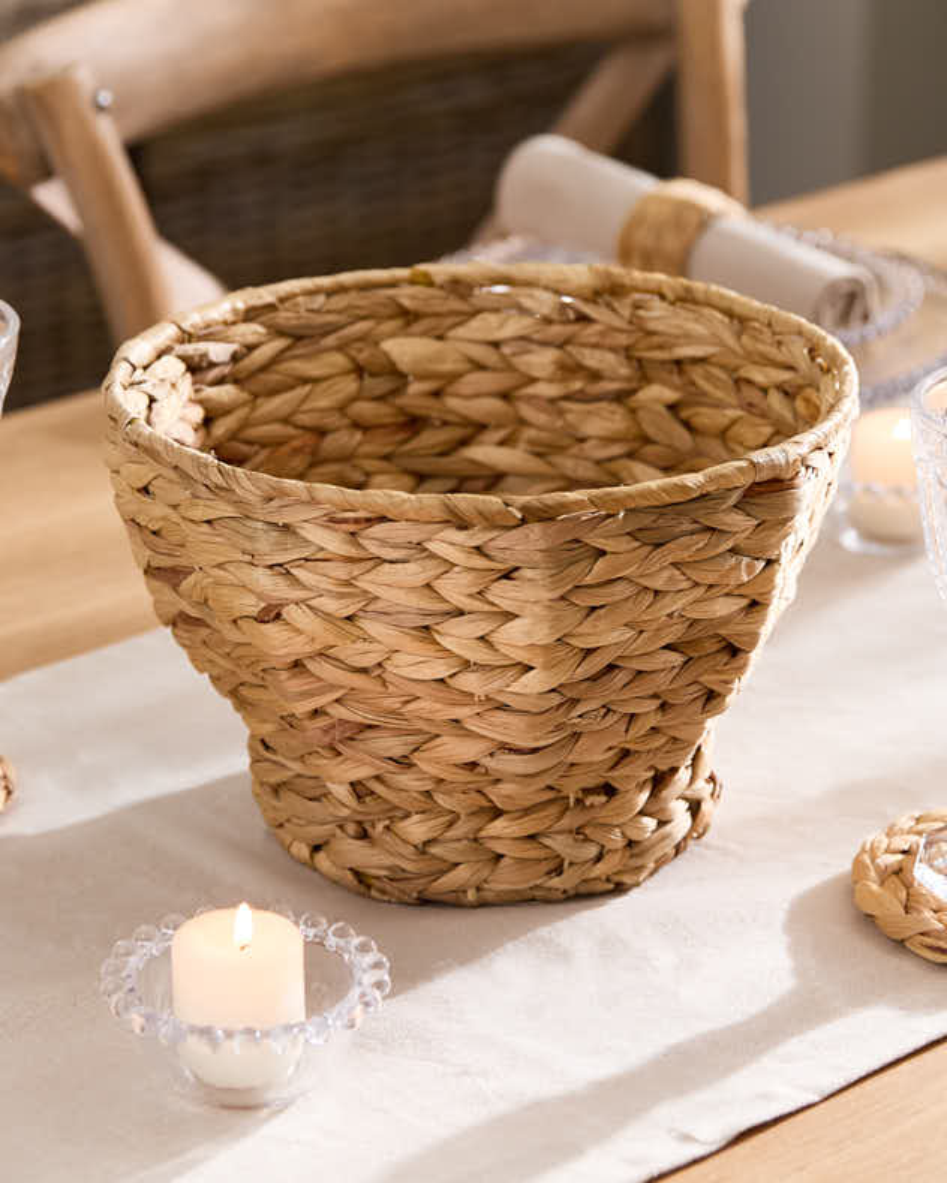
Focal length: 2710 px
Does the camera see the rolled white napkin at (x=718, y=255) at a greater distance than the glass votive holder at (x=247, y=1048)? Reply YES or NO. YES.
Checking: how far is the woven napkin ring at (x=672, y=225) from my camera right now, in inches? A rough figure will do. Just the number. 56
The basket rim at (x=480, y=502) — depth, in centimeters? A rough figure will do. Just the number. 88
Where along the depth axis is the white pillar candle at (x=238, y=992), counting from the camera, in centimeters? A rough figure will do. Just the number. 89
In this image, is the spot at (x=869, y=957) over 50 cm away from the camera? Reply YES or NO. YES.
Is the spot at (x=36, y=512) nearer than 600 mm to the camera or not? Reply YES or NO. NO.
